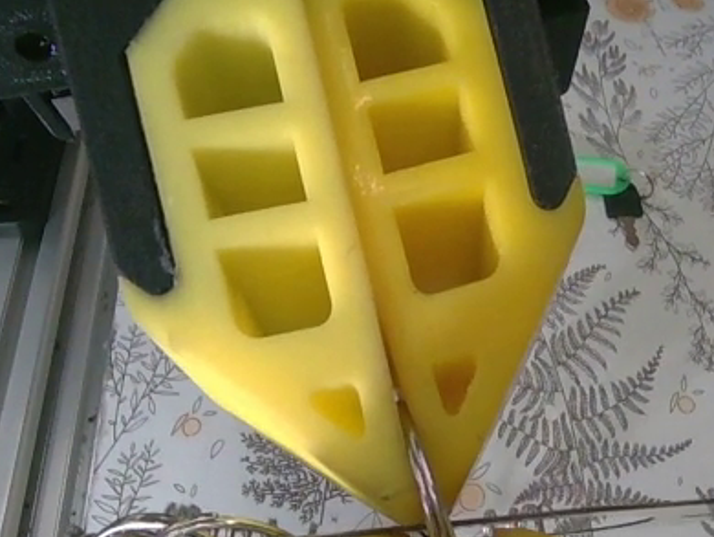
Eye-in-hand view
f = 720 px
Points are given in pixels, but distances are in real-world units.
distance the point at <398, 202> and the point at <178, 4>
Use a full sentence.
Going straight from the point at <398, 202> to the point at <178, 4> covers 32 millimetres.
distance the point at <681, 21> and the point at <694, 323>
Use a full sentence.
Going straight from the point at <681, 21> to the point at <694, 323> covers 210 millimetres.
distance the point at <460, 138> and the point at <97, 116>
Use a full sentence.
Going straight from the point at <460, 138> to the point at <97, 116> covers 40 millimetres.
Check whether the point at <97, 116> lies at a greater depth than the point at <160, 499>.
nope
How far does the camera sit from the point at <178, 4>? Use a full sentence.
Looking through the camera, the point at <178, 4> is about 81 millimetres away.
